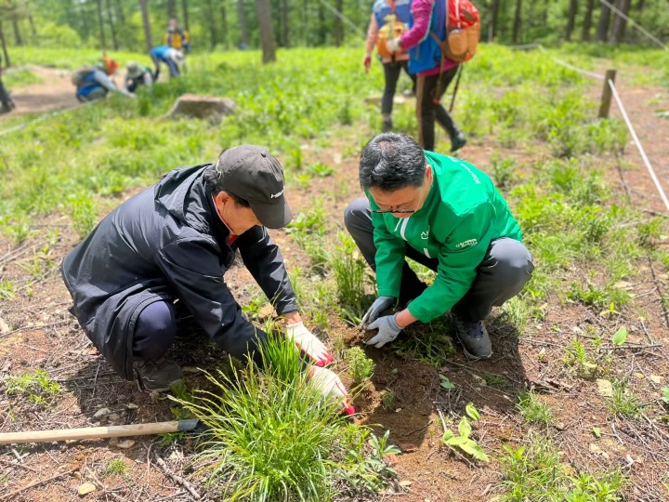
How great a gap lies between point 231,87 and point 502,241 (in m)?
6.98

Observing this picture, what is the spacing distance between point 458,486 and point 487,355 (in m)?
0.74

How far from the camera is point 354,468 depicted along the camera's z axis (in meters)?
1.80

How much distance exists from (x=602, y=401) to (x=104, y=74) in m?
9.63

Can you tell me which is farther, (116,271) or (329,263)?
(329,263)

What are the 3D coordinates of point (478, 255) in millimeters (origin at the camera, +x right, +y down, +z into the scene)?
(630, 18, 2154)

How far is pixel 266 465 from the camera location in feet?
5.73

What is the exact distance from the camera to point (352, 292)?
2760 mm

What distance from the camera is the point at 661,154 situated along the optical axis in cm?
496

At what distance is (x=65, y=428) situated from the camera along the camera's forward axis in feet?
7.11

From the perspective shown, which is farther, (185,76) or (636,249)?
(185,76)

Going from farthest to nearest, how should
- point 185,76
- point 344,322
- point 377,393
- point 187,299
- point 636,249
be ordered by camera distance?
point 185,76
point 636,249
point 344,322
point 377,393
point 187,299

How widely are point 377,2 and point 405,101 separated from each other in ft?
4.73

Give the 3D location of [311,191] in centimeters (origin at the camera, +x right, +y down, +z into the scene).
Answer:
(-20, -54, 444)

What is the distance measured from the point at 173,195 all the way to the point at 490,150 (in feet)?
12.8

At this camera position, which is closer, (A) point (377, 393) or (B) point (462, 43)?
(A) point (377, 393)

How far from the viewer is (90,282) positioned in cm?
212

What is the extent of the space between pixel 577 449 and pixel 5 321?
3.02 m

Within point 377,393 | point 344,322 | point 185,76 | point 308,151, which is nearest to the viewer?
point 377,393

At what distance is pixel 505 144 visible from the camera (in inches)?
206

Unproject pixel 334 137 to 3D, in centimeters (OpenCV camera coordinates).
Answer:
(-1, -133, 576)

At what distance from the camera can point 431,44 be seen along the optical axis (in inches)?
165

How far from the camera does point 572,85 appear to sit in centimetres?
773
